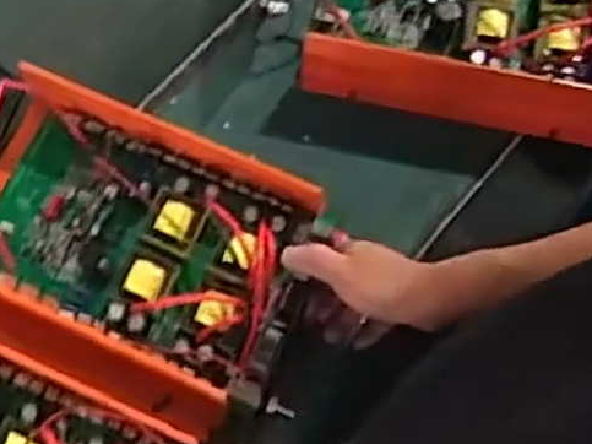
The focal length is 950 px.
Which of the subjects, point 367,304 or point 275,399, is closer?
point 367,304

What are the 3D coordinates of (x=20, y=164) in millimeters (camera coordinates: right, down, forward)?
(-247, -51, 839)

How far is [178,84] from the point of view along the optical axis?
88.8cm

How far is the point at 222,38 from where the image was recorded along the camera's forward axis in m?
0.881

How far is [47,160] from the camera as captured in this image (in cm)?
84.8

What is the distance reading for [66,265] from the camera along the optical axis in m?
0.820

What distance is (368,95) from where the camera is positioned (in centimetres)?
86.6

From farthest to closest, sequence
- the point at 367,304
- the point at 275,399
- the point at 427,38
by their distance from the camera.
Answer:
the point at 427,38, the point at 275,399, the point at 367,304

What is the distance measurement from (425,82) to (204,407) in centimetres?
33.8

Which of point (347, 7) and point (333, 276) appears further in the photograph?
point (347, 7)

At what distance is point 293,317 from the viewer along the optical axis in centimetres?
78.0

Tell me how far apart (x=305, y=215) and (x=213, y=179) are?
88 millimetres

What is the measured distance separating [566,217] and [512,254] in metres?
0.754

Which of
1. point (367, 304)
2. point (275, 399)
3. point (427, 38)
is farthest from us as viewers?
point (427, 38)

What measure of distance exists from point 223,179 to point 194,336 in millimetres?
142

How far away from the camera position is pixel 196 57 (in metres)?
0.897

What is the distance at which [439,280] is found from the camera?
2.178 ft

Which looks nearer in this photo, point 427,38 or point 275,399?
point 275,399

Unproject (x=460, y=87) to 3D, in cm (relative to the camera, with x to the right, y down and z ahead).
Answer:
(14.3, -11.7, 83.3)

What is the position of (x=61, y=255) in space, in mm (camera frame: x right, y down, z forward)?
(-203, 29, 820)

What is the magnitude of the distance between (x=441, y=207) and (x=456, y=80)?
0.114 metres

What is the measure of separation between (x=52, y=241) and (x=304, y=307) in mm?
229

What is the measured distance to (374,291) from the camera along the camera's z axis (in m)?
0.689
